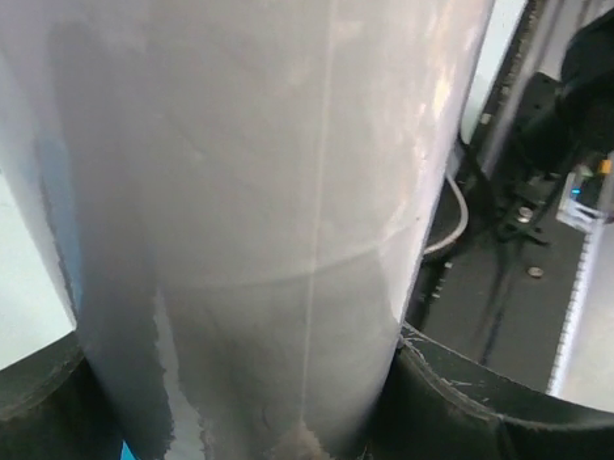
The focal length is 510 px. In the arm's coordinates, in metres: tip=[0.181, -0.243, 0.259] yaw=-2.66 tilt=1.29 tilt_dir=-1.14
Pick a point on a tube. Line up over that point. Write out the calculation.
Tube: at (217, 112)
Going straight down, the gripper lands at: (249, 308)
Gap right in the image ≈ -0.019 m
Gap up in the image ≈ -0.009 m, after correcting for the viewing angle (in raw pixels, the point is above the landing spot)
Image right, in the arm's axes = (cos(yaw), sin(yaw)) = (cos(-2.66), sin(-2.66)) = (-0.886, -0.463)
Image up, in the arm's axes = (-sin(yaw), cos(yaw)) = (0.463, -0.886)
Move = gap right · image right + gap up · image up = -0.019 · (-0.886, -0.463) + (-0.009) · (0.463, -0.886) = (0.013, 0.017) m
Goal = tip + move = (0.181, -0.243) + (0.013, 0.017) = (0.194, -0.226) m
Length of the move = √(0.013² + 0.017²) = 0.021 m
Lined up before moving (within 0.02 m)? 0.021 ≥ 0.02, so no
